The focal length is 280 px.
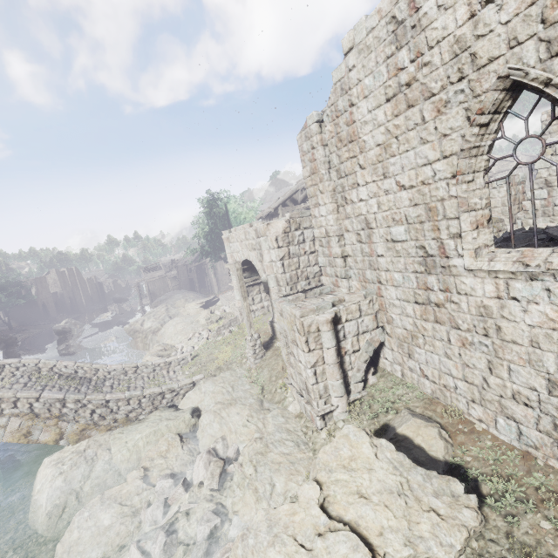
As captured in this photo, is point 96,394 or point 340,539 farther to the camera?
point 96,394

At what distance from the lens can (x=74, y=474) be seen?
9.84 metres

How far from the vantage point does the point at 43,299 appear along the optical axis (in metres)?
65.5

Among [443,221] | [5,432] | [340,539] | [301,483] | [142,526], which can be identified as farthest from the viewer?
[5,432]

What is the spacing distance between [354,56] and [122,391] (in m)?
15.9

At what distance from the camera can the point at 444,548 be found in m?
3.88

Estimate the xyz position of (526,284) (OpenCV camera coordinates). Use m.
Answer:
(4.42, 0.10, 4.99)

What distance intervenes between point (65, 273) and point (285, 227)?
3447 inches

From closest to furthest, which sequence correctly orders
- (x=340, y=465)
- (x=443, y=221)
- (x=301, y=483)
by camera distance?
(x=340, y=465) → (x=443, y=221) → (x=301, y=483)

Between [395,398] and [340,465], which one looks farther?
[395,398]

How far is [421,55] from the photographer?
5664 mm

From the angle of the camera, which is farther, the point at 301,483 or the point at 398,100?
the point at 301,483

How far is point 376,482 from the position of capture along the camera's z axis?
4.64m

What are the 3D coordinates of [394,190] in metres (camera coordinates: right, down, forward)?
(2.92, -2.24, 7.05)

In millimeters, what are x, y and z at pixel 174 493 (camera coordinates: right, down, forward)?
(-2931, 6021, 7848)

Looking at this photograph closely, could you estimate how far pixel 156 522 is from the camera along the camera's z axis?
296 inches

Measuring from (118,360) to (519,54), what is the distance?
107 feet

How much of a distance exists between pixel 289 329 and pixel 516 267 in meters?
5.66

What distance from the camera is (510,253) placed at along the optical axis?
17.4 feet

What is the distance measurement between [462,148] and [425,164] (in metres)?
0.86

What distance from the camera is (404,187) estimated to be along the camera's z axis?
6766mm

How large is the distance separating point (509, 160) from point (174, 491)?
4541 centimetres

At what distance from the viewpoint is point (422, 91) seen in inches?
229
